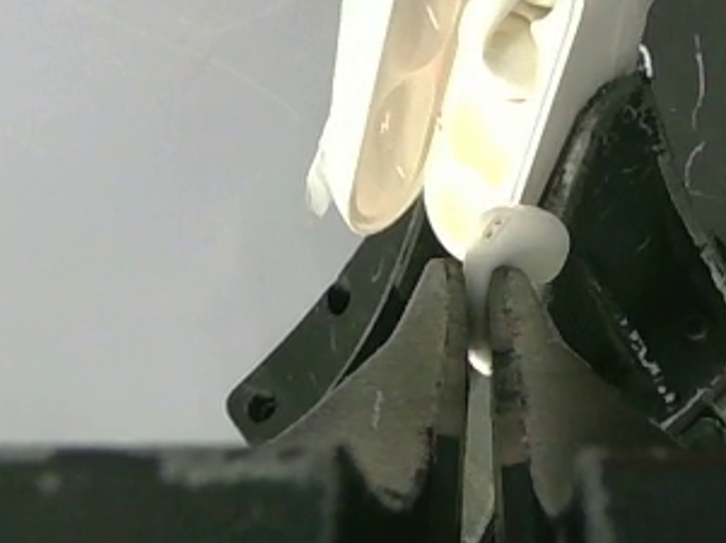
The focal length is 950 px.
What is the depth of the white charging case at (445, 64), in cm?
15.8
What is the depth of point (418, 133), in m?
0.169
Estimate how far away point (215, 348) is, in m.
0.631
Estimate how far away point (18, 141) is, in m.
0.535
